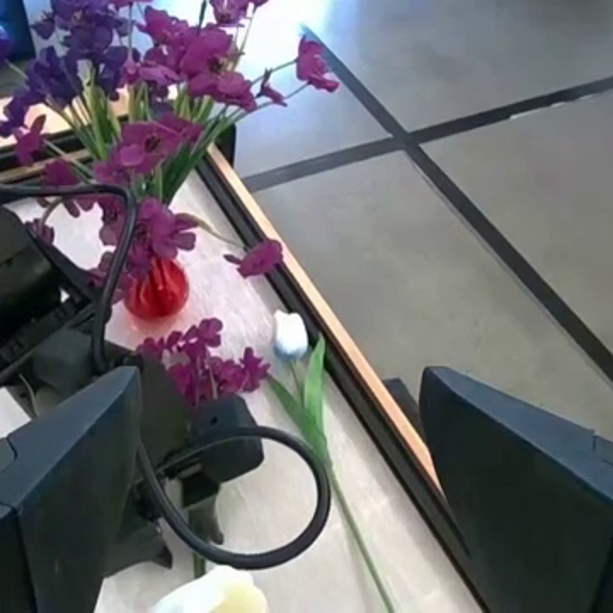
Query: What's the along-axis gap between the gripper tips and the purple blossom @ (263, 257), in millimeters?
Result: Roughly 250 millimeters.
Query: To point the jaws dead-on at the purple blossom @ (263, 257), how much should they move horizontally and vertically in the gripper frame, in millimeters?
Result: Right by 3 millimeters / down by 44 millimeters.
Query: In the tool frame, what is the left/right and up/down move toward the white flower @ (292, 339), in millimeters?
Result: Right by 36 millimeters / down by 161 millimeters.
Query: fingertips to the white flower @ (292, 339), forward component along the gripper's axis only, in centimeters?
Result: Roughly 38.2 centimeters.
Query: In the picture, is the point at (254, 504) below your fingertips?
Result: Yes.
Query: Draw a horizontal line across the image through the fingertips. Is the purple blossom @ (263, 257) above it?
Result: Yes.
